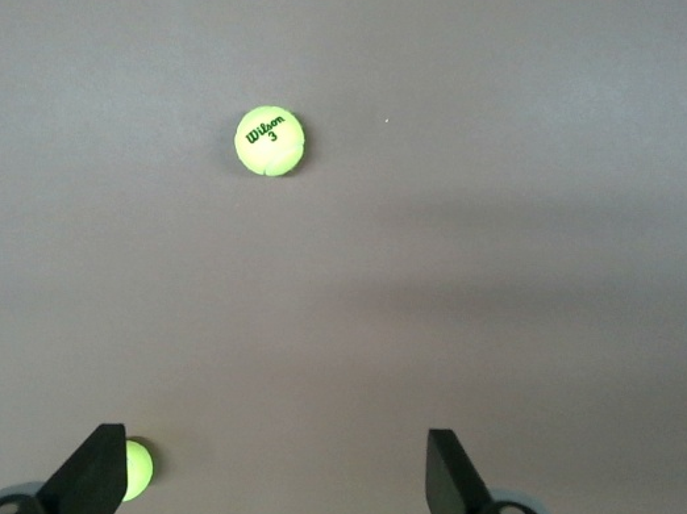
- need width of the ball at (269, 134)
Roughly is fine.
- about 7 centimeters
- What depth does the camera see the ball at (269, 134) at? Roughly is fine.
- about 48 centimeters
